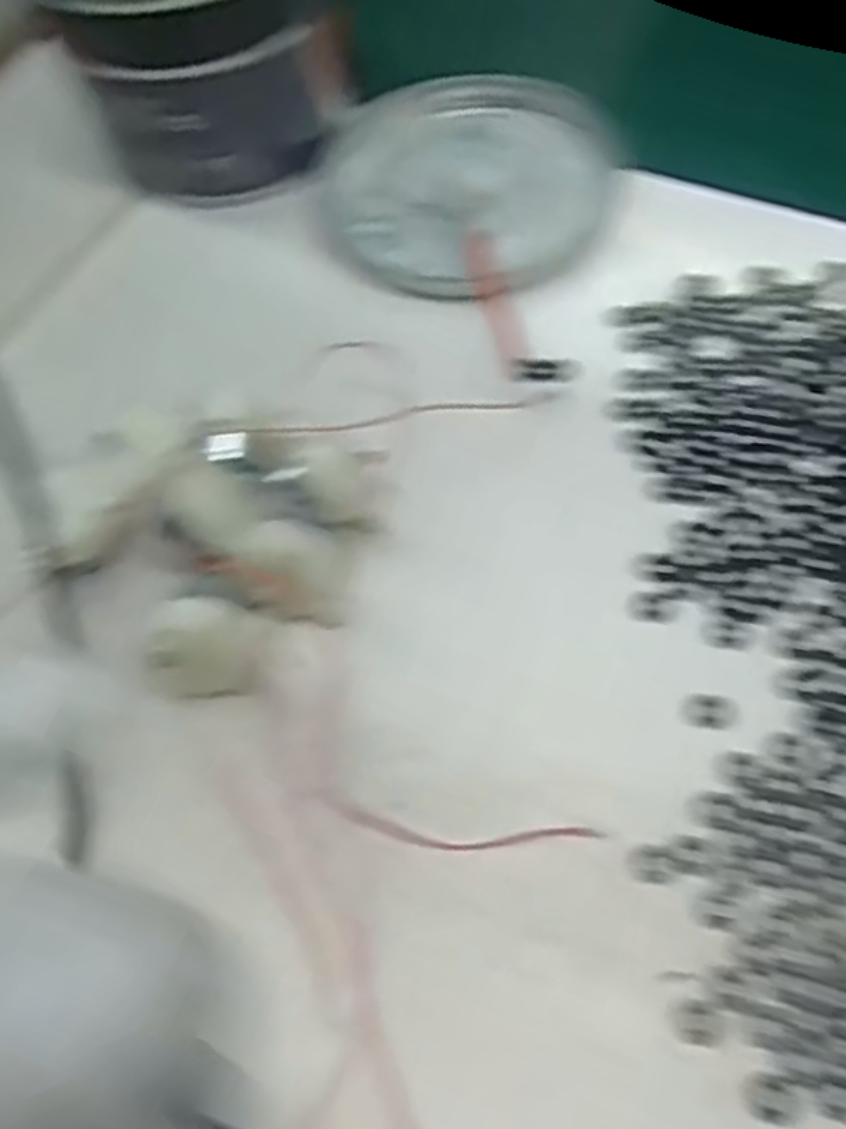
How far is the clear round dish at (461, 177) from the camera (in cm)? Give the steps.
Edges: (319, 187), (618, 187)
Real span ~ 13.6 cm
Span in the image = 618 - 319 = 299 px
Focal length ~ 890 px
Distance from the camera = focal length * real span / span in the image = 890 * 13.6 / 299 = 40.5 cm
